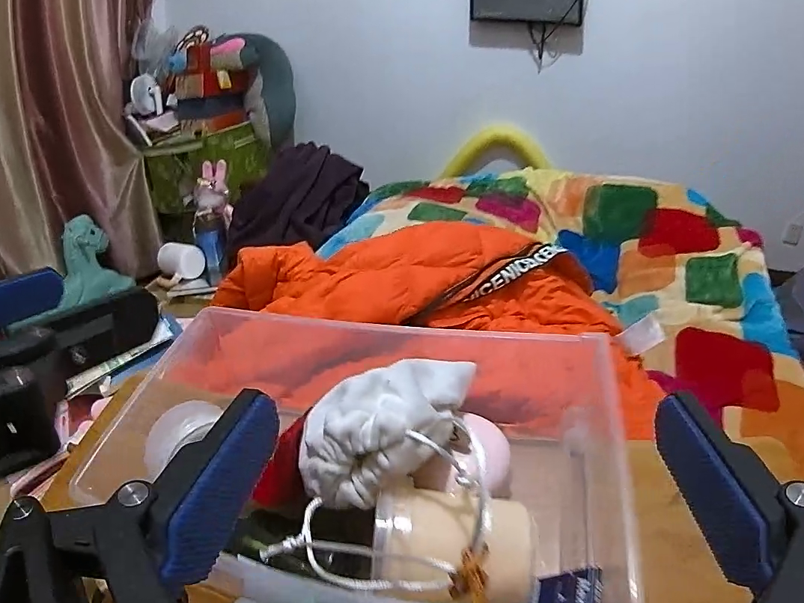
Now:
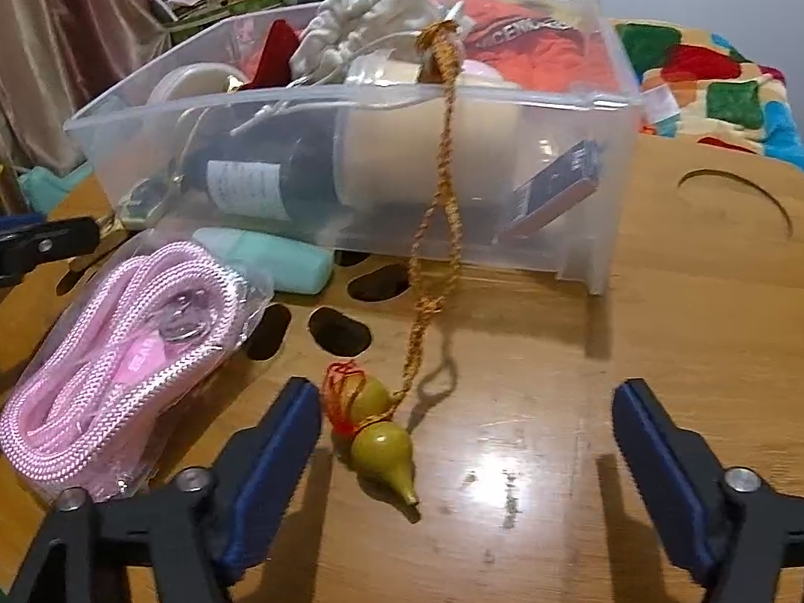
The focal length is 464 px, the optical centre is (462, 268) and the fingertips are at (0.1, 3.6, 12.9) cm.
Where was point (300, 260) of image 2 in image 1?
out of view
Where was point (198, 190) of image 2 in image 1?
[229, 569]
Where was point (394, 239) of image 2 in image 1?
out of view
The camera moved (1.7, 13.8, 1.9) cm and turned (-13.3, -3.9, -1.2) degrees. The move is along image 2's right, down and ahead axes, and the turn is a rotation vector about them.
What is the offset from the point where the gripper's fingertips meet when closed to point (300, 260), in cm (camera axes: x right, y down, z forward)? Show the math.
Same point in image 1: out of view, so can't triangulate
Depth ≈ 16.9 cm
Right of the camera ≈ -6.2 cm
Down from the camera ≈ -0.3 cm
Offset = (right, down, depth) - fingertips = (-6.2, -0.3, 16.9) - (0.1, 3.6, 12.9) = (-6.3, -3.9, 4.0) cm
If I closed now, would that point be between the fingertips? no
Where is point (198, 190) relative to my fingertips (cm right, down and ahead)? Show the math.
Same point in image 1: (229, 569)
Lens distortion: too large to triangulate
Depth ≈ 17.7 cm
Right of the camera ≈ -11.5 cm
Down from the camera ≈ -3.4 cm
Offset = (right, down, depth) - fingertips = (-11.5, -3.4, 17.7) - (0.1, 3.6, 12.9) = (-11.6, -7.0, 4.8) cm
If I closed now, would that point be between the fingertips? no
